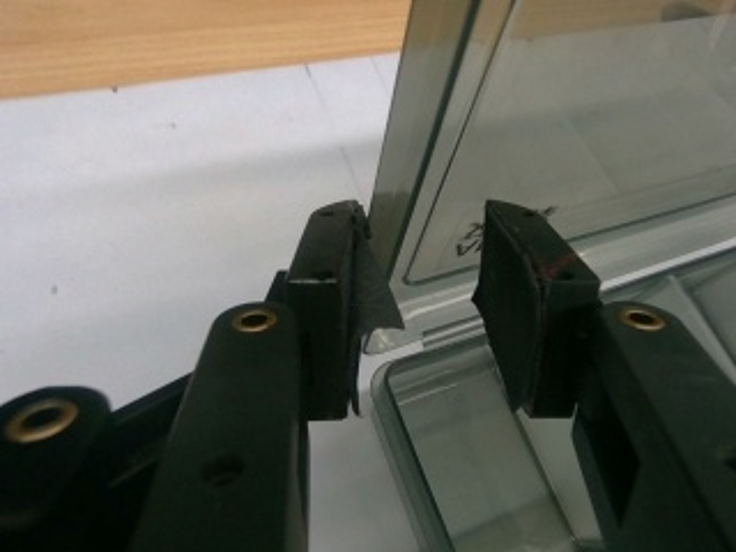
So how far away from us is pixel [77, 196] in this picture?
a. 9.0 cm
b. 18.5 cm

b. 18.5 cm

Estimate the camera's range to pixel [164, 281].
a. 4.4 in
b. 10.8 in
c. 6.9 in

c. 6.9 in

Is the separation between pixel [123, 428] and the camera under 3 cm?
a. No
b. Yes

a. No

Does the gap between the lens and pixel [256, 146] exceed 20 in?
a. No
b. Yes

a. No

